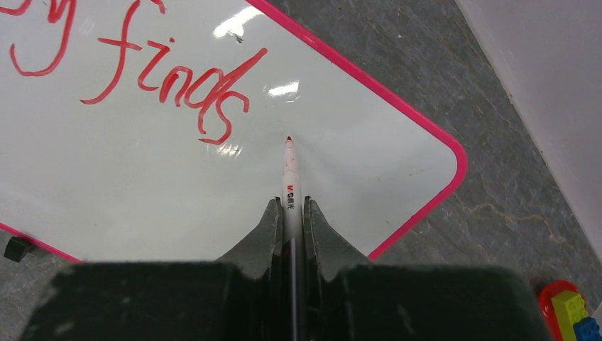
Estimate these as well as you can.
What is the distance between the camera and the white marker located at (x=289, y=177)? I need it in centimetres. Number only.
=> 14.3
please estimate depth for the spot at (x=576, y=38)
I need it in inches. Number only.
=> 15.5
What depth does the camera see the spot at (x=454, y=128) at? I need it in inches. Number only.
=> 17.4
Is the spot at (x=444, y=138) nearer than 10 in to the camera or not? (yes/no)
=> yes
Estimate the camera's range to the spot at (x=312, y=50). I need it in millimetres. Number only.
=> 171
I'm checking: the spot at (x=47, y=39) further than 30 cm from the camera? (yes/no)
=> no
